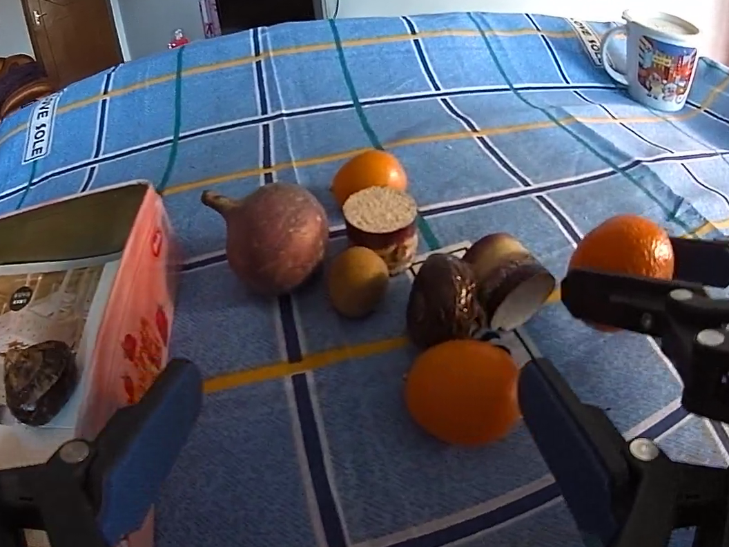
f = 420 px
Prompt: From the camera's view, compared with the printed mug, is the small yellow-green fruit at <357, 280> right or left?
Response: left

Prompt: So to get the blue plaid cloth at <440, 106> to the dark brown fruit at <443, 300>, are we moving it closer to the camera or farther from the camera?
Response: closer

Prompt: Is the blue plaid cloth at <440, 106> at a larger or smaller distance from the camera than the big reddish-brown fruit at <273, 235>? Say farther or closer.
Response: farther

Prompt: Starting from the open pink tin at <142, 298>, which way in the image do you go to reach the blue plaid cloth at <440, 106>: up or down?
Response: up

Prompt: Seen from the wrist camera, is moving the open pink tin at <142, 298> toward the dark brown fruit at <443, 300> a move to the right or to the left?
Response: right

